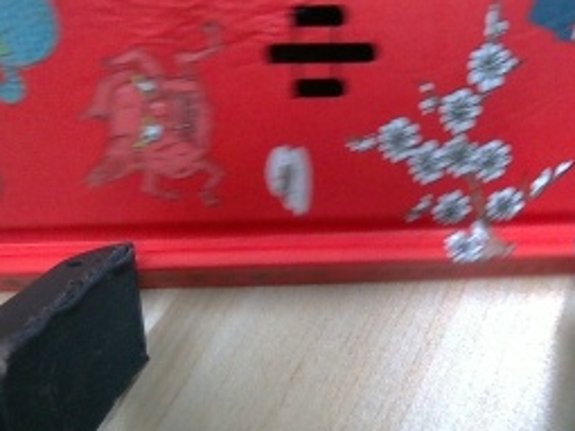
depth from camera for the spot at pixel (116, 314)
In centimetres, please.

about 7.5 centimetres

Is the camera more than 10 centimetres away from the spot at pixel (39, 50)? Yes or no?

no

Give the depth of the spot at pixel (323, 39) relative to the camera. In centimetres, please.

about 7.5 centimetres

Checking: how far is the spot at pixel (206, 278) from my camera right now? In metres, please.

about 0.089 metres

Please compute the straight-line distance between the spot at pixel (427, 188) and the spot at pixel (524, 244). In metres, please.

about 0.020 metres

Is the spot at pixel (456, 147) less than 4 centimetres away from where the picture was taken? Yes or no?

no

